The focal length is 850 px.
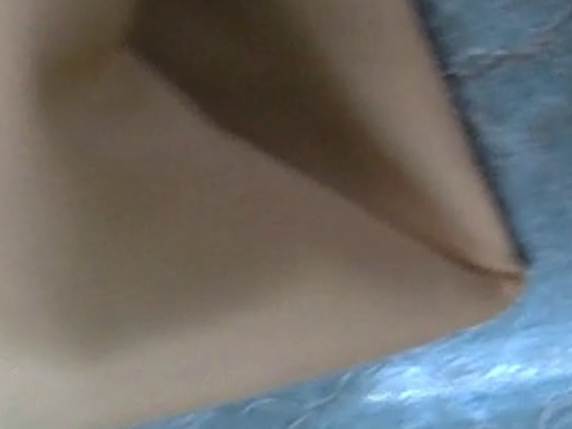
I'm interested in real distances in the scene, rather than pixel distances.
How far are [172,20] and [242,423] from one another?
76 mm

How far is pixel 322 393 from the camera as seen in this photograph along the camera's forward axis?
5.87 inches

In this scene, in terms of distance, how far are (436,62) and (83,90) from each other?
0.051 metres

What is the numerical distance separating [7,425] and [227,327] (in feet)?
0.186

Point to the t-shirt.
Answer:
[14,155]

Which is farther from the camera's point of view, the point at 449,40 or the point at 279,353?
the point at 279,353

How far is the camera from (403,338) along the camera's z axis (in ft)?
0.431

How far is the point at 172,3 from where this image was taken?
12.7 cm

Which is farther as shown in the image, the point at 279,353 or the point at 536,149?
the point at 279,353

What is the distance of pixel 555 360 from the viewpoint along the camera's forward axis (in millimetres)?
127

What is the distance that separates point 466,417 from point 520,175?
4.4cm

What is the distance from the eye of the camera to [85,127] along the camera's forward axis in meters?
0.126

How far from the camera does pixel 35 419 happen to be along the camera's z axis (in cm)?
15.7

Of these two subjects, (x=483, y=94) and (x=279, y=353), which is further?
(x=279, y=353)

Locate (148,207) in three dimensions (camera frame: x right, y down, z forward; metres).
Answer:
(-0.020, -0.001, 0.129)

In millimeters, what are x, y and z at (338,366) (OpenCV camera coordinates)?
(9, 25, 137)

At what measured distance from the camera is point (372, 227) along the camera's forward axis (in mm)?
128

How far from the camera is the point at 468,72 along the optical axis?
0.377ft
